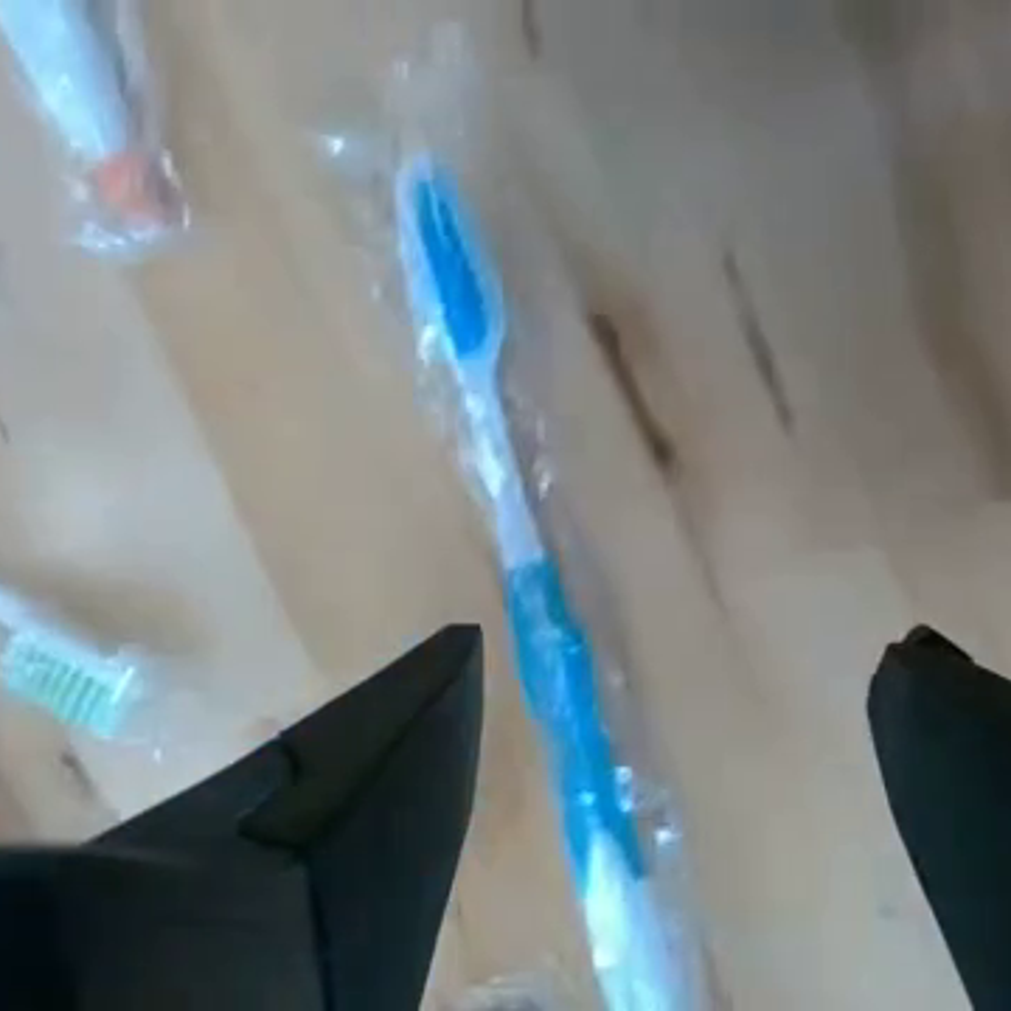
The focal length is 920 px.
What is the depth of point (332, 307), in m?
0.154
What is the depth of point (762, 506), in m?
0.143
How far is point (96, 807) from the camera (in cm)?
20.5
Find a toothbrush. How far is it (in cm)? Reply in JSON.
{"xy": [453, 282], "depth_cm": 14.2}
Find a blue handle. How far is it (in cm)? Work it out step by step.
Pixel: (557, 672)
Edges: (531, 566), (597, 833)
Span in pixels = √((597 − 531)² + (833 − 566)²) = 275 px
Physical span ≈ 5.0 cm
Distance from the camera = focal length × physical span ÷ span in pixels = 920 × 5.0 ÷ 275 = 16.7 cm
